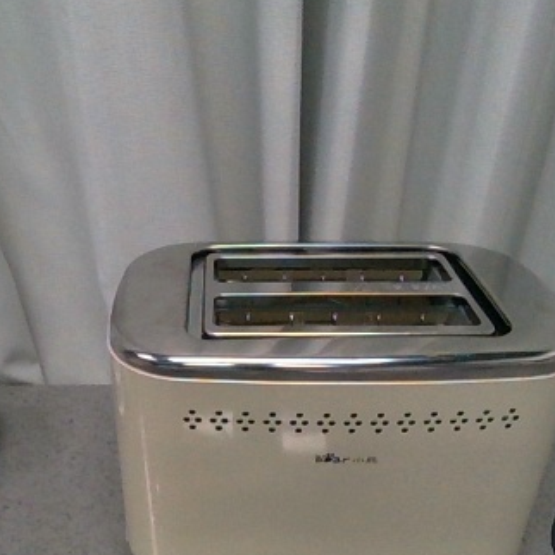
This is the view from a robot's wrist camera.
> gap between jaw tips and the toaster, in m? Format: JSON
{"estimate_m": 0.244}
